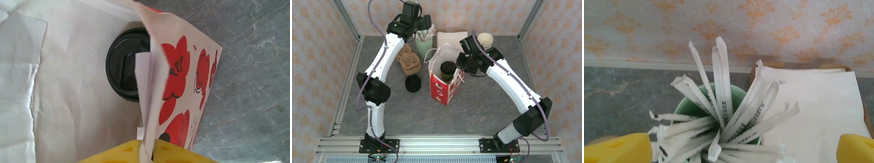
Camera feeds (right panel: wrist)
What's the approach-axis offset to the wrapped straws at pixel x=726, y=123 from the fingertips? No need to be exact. 163 millimetres forward.
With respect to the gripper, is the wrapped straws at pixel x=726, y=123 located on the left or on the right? Confirmed: left.
